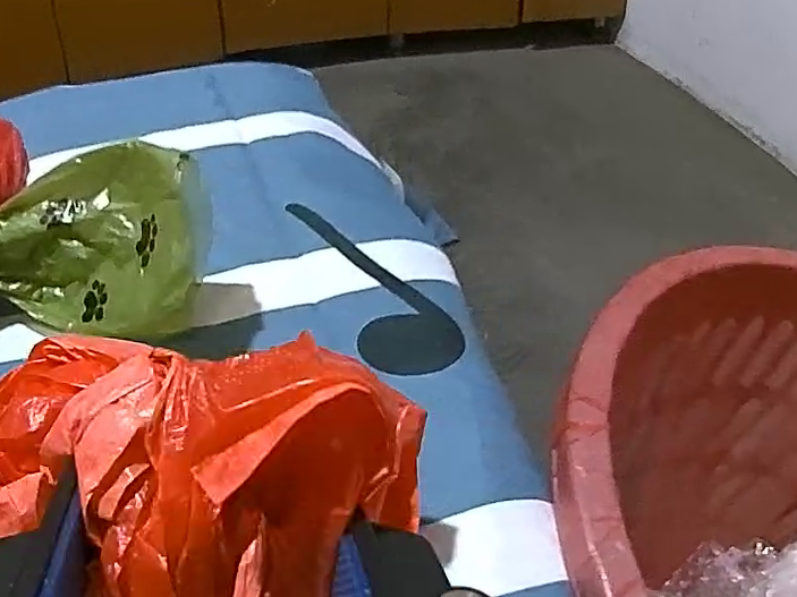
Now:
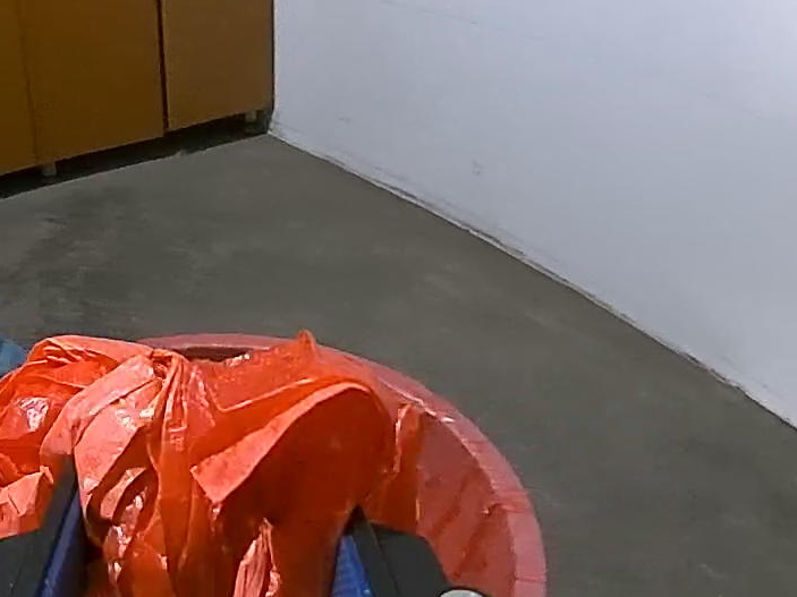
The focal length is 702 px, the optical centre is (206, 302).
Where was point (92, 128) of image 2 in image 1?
[445, 5]
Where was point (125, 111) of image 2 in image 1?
out of view
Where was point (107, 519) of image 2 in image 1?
on the gripper
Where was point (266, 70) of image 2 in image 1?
out of view
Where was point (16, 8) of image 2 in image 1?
out of view
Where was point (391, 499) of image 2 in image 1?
on the gripper
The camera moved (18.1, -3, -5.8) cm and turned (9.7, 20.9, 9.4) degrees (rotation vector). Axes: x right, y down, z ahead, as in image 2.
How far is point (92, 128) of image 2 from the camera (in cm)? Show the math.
Match in image 1: (445, 5)
Lens distortion: too large to triangulate
Depth ≈ 180.9 cm
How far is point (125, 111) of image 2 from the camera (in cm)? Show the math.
Match in image 1: out of view, so can't triangulate
Depth ≈ 183.1 cm
